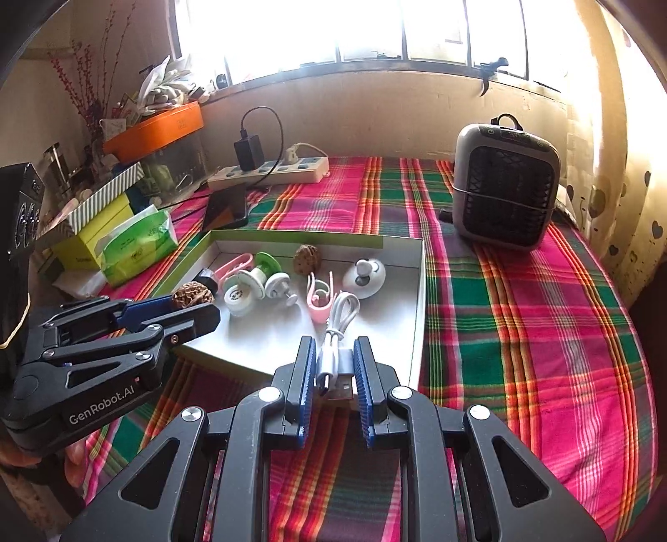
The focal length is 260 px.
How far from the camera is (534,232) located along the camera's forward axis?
20.6 centimetres

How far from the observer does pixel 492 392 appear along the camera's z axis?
0.145 metres

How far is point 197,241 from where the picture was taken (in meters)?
0.337

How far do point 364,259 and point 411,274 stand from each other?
48mm

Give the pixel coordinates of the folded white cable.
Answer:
[336, 358]

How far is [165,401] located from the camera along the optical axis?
0.167 meters

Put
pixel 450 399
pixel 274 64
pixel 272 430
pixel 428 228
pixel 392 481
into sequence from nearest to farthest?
pixel 272 430 < pixel 392 481 < pixel 450 399 < pixel 428 228 < pixel 274 64

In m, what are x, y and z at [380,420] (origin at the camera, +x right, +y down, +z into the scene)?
(0.015, 0.044, 0.071)

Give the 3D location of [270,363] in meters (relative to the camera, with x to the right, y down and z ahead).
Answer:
(-0.047, 0.065, 0.187)

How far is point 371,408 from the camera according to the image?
0.240 ft

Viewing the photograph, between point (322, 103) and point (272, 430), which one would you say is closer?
point (272, 430)

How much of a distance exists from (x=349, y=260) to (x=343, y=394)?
0.163 m

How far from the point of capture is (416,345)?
0.533 feet

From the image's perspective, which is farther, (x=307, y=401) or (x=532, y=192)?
(x=532, y=192)

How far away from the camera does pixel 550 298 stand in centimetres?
18.9

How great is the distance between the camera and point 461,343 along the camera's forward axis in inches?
7.00

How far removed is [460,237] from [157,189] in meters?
0.631

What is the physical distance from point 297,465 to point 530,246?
11.72 inches
